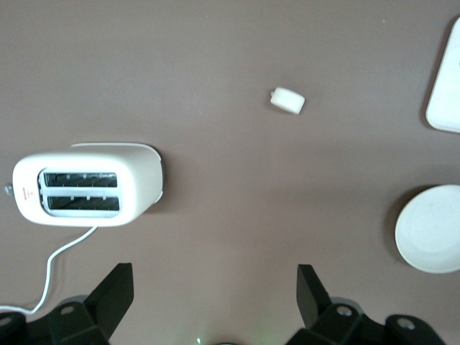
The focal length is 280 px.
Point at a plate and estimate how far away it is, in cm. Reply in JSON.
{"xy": [427, 235], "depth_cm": 61.7}
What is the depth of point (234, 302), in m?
0.678
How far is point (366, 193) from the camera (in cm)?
60.7
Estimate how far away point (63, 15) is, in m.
0.562
